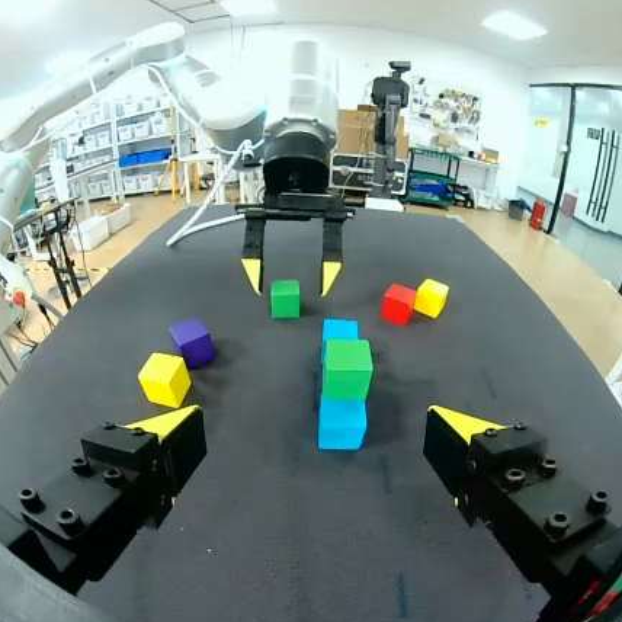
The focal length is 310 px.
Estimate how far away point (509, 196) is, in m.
4.072
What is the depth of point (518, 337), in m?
0.314
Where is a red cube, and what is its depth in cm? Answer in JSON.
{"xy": [398, 298], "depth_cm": 32.3}
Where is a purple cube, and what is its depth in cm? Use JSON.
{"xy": [189, 334], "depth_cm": 24.7}
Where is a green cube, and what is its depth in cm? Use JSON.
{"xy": [348, 364], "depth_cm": 19.0}
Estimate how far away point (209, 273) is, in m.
0.401
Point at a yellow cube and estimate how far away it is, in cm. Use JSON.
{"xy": [163, 375], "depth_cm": 20.4}
